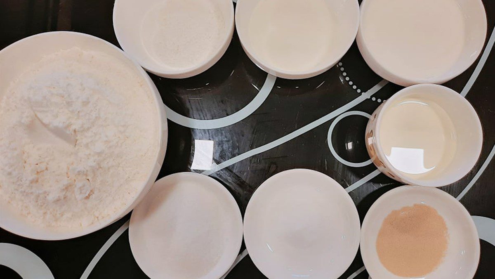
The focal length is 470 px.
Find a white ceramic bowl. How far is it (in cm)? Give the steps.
Location: (459, 123)
Edge pixels: (365, 140), (482, 131)
Span in pixels = sqrt((482 - 365)^2 + (140 - 131)^2) = 117 px
Real span: about 9.5 cm
Distance from the camera = focal length * real span / span in pixels = 470 * 9.5 / 117 = 38.2 cm
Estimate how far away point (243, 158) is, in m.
0.41
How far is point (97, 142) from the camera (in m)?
0.35
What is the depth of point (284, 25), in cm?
41.6
